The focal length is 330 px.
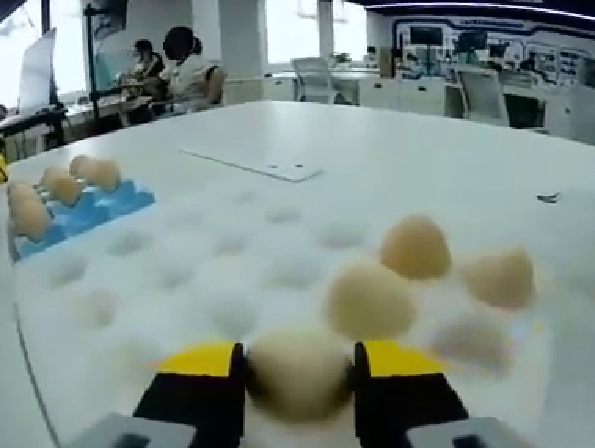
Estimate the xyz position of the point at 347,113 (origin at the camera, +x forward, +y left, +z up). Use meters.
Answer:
(0.832, -0.133, 0.288)

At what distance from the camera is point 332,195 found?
0.350 meters

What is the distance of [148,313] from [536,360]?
186 millimetres

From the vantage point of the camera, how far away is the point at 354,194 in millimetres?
354

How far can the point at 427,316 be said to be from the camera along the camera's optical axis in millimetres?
143

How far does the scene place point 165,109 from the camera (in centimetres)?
235.4

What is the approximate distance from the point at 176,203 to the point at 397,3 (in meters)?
6.464

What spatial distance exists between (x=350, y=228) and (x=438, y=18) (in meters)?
6.388

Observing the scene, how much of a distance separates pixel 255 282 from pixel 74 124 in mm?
2291

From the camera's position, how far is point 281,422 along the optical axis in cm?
9.7

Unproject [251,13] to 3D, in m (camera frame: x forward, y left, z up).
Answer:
(3.939, 0.653, 2.934)

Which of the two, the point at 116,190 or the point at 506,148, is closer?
the point at 116,190

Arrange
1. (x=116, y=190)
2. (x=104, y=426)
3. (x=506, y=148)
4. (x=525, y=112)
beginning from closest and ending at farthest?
(x=104, y=426)
(x=116, y=190)
(x=506, y=148)
(x=525, y=112)

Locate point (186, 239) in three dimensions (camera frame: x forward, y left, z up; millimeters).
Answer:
(220, 77, -12)

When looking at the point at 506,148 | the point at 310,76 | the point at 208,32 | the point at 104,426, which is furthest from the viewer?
the point at 208,32

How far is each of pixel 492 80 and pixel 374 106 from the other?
1221mm

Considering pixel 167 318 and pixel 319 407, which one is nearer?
pixel 319 407

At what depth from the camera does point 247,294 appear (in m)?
0.169

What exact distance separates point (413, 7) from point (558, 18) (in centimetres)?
283.7

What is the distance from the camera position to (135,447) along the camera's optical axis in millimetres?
48

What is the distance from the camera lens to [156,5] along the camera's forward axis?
12.591 ft

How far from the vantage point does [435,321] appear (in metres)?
0.140

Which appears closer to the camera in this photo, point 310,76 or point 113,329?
point 113,329
